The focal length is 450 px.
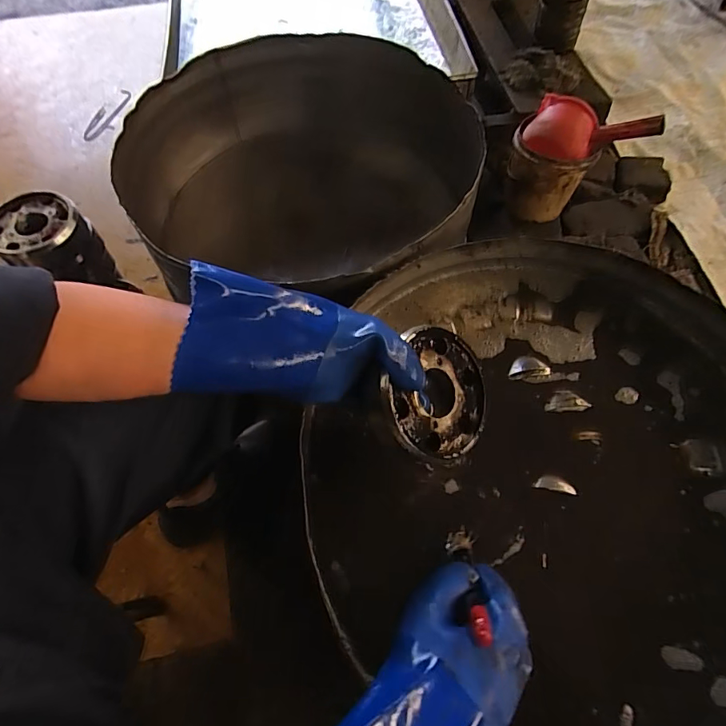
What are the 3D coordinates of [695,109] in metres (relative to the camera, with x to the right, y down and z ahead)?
(0.950, -0.726, 1.277)

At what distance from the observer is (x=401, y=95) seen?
0.851 metres

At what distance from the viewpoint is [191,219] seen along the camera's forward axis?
92.0cm

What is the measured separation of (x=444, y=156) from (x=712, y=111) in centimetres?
96.8

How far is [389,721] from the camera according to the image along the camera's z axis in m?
0.265

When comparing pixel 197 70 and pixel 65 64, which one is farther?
pixel 65 64

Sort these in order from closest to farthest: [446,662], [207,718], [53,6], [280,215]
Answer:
[446,662] < [207,718] < [280,215] < [53,6]

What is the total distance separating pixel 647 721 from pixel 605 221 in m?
1.002

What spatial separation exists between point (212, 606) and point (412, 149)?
3.019ft

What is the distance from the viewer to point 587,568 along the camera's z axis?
465mm

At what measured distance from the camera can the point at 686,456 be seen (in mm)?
518

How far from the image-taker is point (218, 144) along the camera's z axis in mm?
943

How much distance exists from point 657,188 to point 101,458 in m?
1.292

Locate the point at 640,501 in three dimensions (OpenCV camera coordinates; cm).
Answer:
(30.6, 15.3, 49.3)

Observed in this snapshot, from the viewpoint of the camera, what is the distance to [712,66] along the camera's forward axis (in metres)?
1.366

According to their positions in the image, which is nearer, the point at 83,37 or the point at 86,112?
the point at 86,112

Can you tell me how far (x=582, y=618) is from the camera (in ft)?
1.476

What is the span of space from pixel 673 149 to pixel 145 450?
146.7 cm

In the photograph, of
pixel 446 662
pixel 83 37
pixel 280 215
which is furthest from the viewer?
pixel 83 37

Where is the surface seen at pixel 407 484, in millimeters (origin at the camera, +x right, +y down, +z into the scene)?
(52, 143, 526)

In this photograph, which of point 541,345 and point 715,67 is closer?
point 541,345

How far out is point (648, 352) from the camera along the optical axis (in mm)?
584

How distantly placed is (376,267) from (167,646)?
676 millimetres
